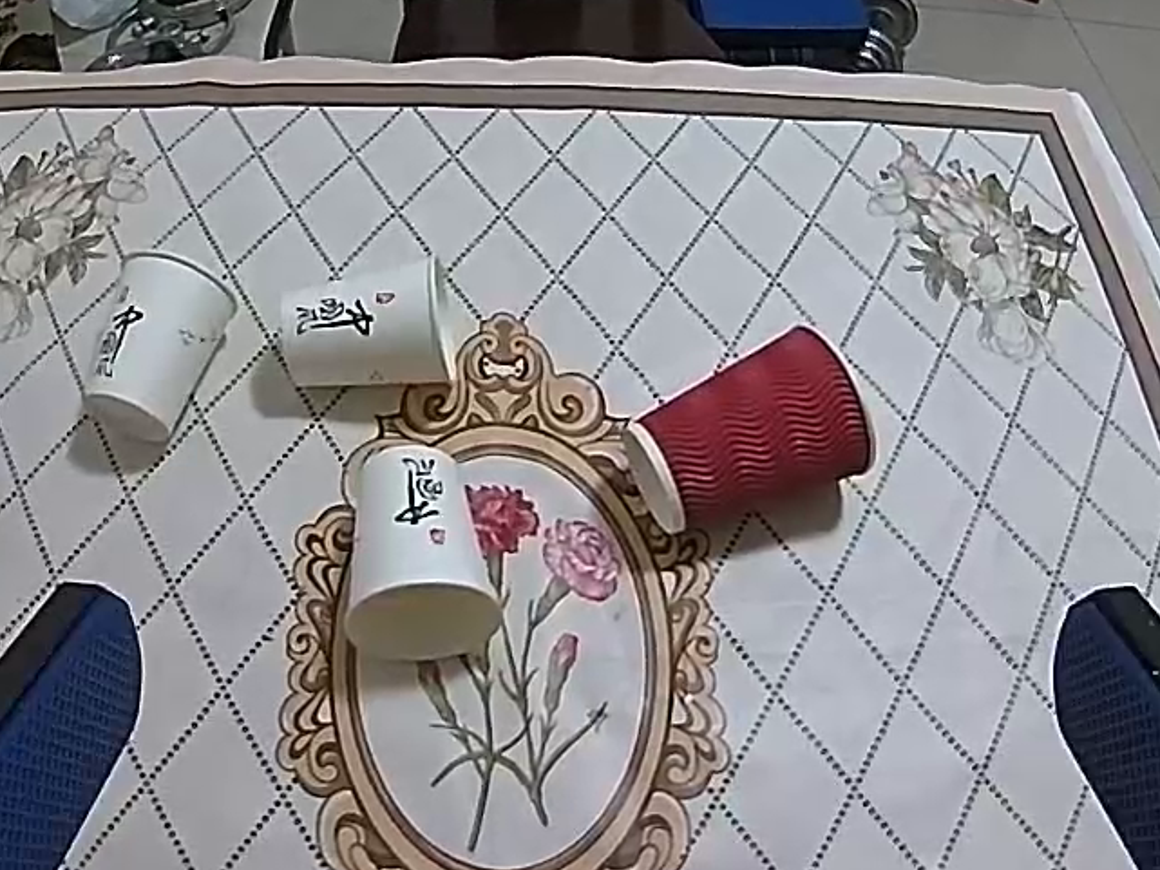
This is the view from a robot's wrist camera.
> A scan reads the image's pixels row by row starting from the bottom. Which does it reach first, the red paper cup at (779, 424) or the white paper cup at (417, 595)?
the white paper cup
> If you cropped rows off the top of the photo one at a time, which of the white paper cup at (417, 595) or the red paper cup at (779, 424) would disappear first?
the red paper cup
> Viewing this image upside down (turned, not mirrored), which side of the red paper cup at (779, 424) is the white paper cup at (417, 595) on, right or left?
right
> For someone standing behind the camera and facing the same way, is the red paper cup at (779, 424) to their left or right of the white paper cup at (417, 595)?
right
